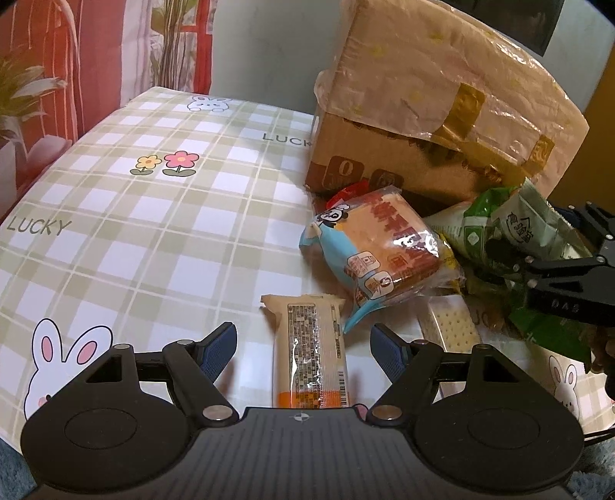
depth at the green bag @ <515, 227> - 170 mm
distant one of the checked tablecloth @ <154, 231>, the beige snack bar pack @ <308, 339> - The checked tablecloth
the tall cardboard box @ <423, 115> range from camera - 217 mm
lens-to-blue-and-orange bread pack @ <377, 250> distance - 193 mm
